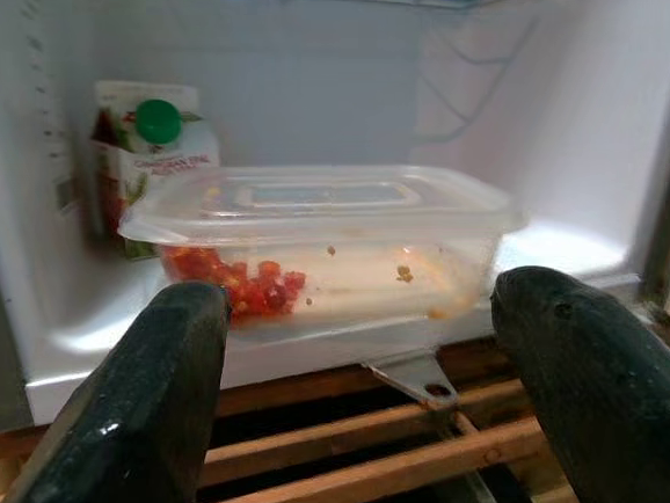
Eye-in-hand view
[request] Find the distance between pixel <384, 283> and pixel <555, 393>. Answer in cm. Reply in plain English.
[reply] Taking depth into account, pixel <384, 283> and pixel <555, 393> are 17.1 cm apart.
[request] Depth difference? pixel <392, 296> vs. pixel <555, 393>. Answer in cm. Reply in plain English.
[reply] Along the optical axis, pixel <392, 296> lies beyond pixel <555, 393> by 17.2 cm.
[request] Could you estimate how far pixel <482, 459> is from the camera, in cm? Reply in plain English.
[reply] The camera is separated from pixel <482, 459> by 22.2 cm.
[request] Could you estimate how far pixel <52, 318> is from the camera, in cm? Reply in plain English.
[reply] The depth of pixel <52, 318> is 21.0 cm.
